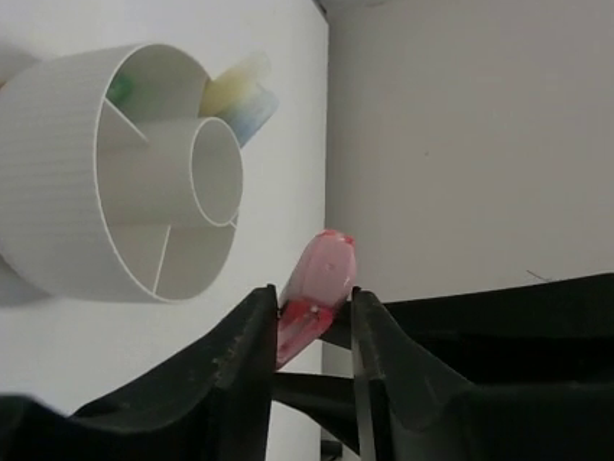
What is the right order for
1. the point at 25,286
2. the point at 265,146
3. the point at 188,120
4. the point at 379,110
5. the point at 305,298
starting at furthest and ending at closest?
1. the point at 379,110
2. the point at 265,146
3. the point at 25,286
4. the point at 188,120
5. the point at 305,298

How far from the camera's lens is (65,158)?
0.873 feet

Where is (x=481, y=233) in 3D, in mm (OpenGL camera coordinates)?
(270, -4, -861)

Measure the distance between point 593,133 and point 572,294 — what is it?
2.428 ft

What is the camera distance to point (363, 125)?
0.95 meters

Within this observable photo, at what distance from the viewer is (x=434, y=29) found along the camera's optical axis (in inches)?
36.65

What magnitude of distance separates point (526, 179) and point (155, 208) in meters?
0.69

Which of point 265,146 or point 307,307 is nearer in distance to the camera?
point 307,307

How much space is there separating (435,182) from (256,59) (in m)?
0.60

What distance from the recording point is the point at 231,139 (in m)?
0.34

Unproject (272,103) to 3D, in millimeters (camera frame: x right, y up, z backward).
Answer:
(-21, 79, -352)

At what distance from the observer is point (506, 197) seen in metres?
0.85

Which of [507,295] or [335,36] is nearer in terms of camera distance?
[507,295]

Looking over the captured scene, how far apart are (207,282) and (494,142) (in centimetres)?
64.1

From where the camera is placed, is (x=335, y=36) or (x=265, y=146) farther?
(x=335, y=36)

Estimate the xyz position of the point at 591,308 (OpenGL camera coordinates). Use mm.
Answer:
(93, -25, -179)

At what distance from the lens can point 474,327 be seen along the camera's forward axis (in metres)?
0.19

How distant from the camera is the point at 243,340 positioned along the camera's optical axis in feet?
0.35

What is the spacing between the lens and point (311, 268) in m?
0.15

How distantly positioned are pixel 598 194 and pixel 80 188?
2.498 ft

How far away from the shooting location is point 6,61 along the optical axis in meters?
0.33

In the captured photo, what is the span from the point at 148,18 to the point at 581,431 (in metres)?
0.49

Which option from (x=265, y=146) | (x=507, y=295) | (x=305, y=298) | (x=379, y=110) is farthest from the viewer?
(x=379, y=110)
